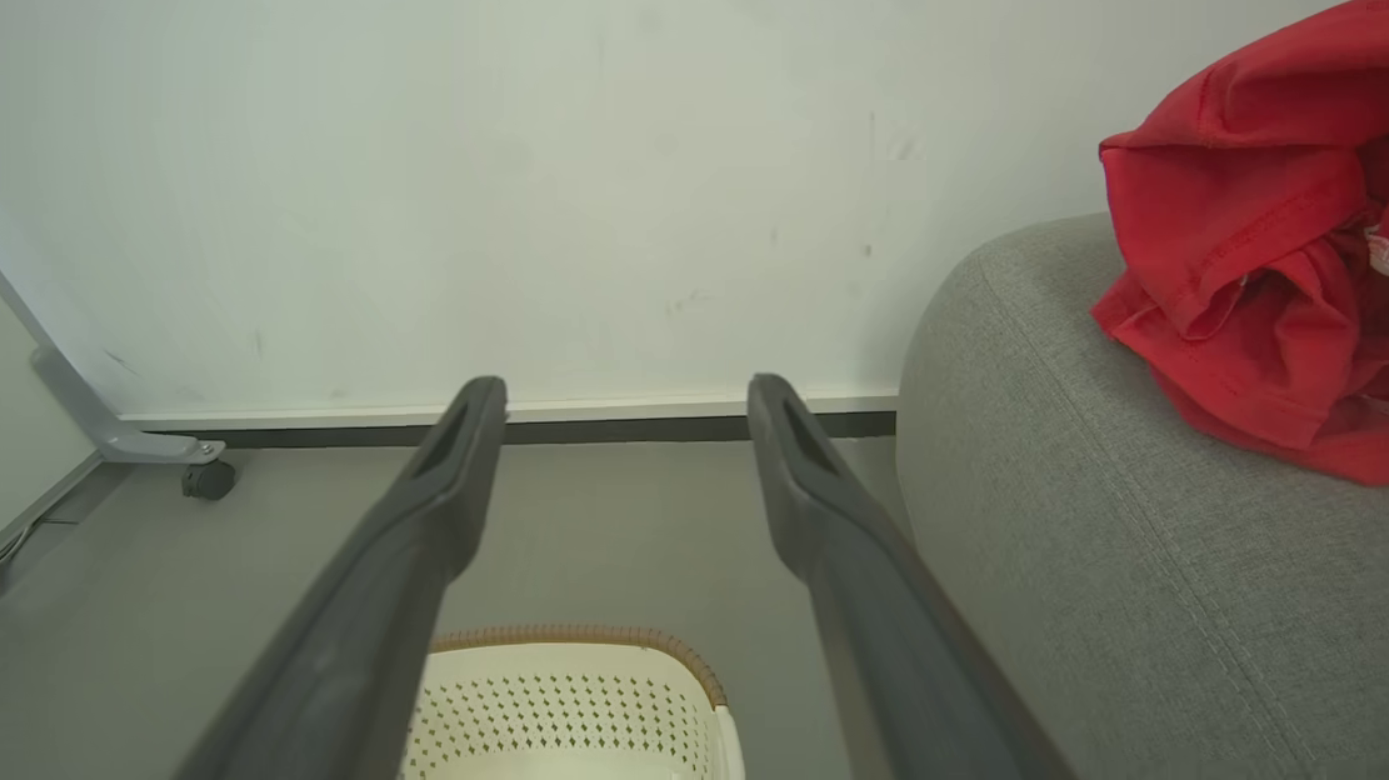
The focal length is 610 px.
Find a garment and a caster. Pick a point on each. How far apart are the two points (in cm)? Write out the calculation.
Garment: at (1277, 175), depth ≈ 22.4 cm
Caster: at (210, 478), depth ≈ 80.4 cm
Gap across the image ≈ 86.6 cm
Depth gap = 80.4 − 22.4 = 58.0 cm
Total distance = √(gap across the image² + depth gap²) = √(86.6² + 58.0²) = 104.2 cm
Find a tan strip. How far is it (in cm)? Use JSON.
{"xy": [599, 634], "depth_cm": 44.3}
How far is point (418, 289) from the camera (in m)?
0.700
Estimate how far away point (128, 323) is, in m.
0.794
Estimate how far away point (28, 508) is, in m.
0.748
